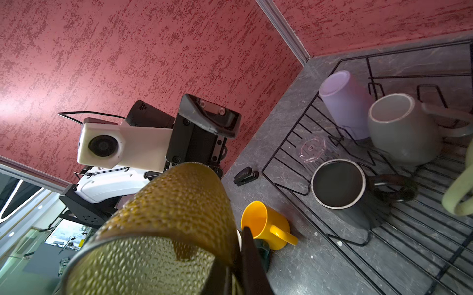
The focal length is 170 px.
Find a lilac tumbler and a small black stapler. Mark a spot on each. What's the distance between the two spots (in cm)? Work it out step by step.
Lilac tumbler: pixel (345, 102), depth: about 31.8 cm
Small black stapler: pixel (246, 175), depth: about 59.6 cm
Offset in the image plane: about 24.7 cm
Depth offset = 59.6 - 31.8 = 27.8 cm
Straight-line distance = sqrt(offset in the image plane^2 + depth offset^2) = sqrt(24.7^2 + 27.8^2) = 37.2 cm
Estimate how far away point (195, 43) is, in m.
0.641
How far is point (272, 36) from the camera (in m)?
0.722
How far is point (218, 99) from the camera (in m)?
0.735
